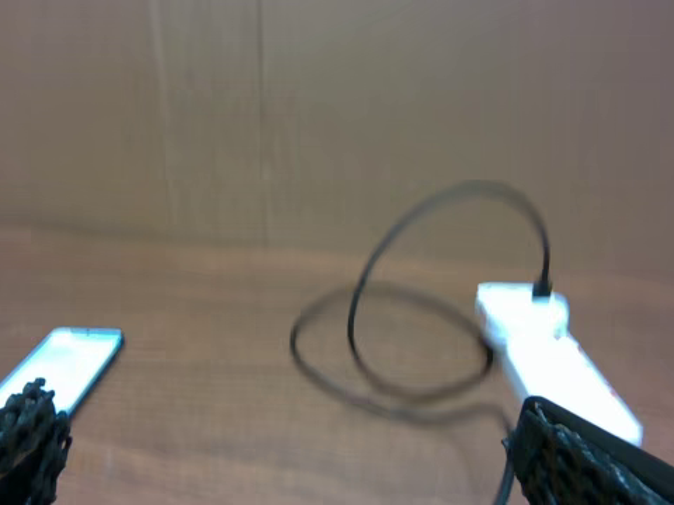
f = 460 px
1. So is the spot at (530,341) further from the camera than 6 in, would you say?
Yes
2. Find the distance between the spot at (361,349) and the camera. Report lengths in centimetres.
The camera is 43.5 cm from the spot at (361,349).
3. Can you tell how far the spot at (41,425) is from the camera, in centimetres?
Somewhere near 7.8 cm.
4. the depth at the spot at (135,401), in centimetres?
Roughly 35.7 cm.
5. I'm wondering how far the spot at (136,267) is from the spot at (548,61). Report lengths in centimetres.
Approximately 54.6 cm.
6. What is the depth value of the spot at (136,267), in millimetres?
About 578 mm from the camera.
